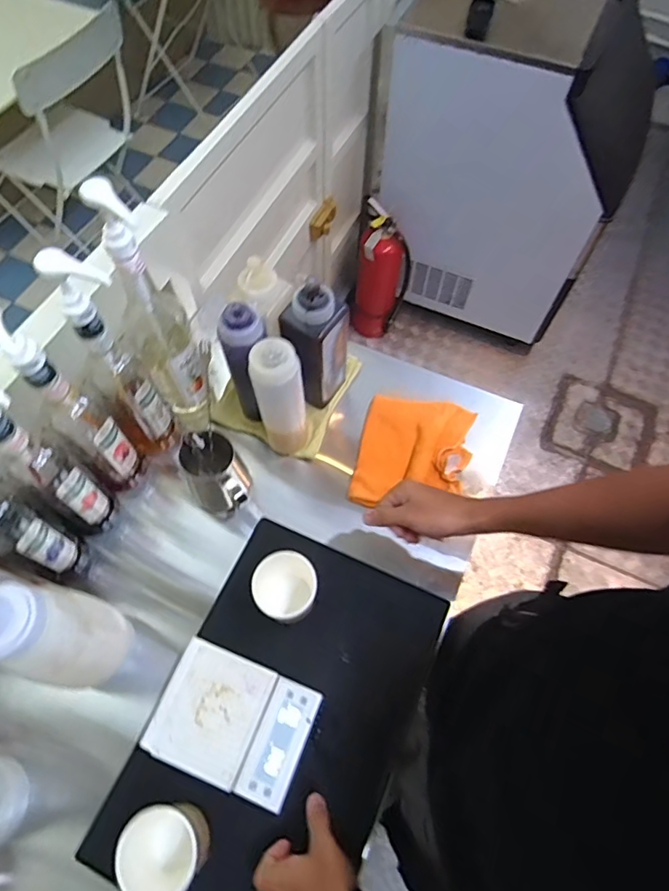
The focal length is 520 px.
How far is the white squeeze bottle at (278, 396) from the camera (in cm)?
73.5
